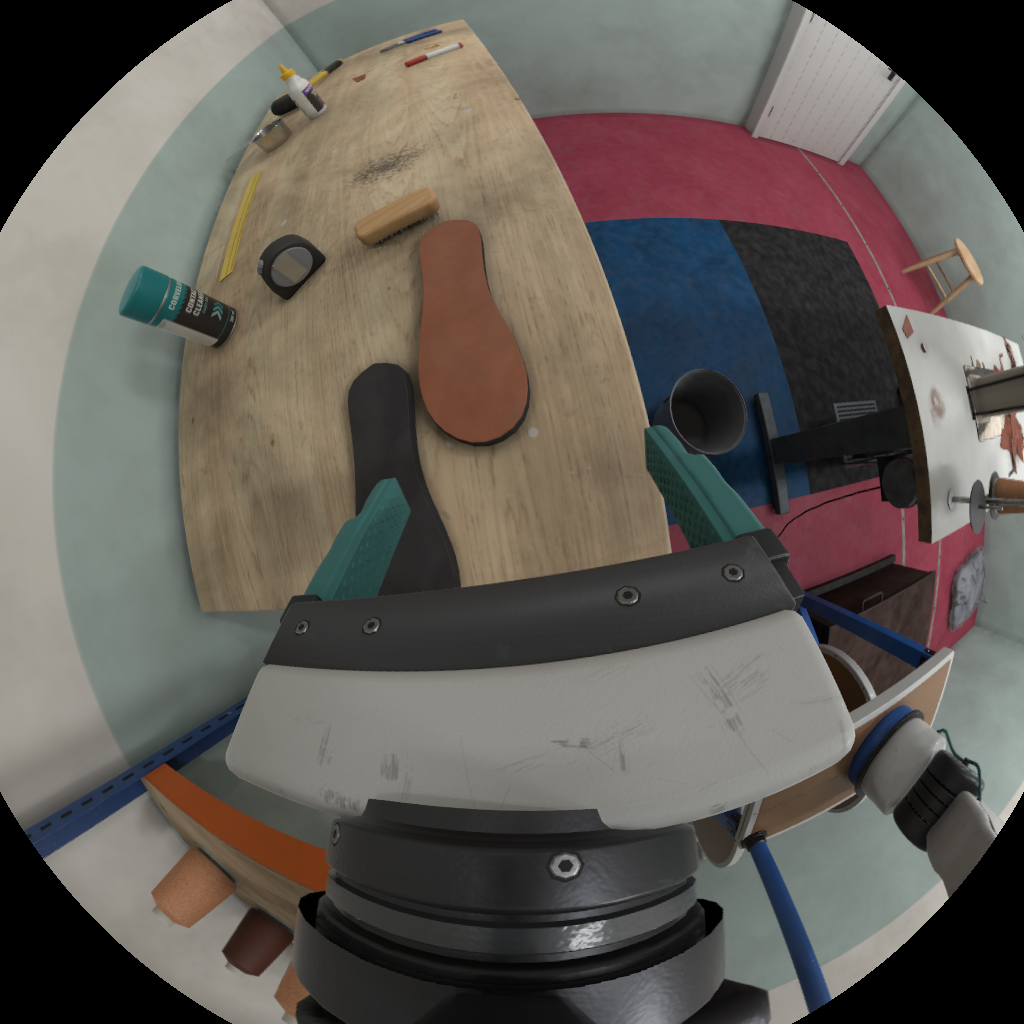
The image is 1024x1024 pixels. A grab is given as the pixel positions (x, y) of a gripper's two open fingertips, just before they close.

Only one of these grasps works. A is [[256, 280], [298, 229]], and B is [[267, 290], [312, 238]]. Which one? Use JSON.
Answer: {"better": "B", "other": "misses"}

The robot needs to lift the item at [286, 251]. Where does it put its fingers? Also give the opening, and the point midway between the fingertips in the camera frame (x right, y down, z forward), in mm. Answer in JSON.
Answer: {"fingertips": [[264, 291], [314, 237]], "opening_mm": 85, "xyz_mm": [-257, -285, 275]}

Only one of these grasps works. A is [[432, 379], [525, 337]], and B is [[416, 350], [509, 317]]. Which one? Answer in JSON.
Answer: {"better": "B", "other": "finger_hits_object"}

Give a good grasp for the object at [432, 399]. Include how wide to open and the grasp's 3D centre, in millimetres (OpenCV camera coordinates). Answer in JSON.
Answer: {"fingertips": [[414, 337], [506, 303]], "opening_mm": 90, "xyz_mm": [-48, -175, 285]}

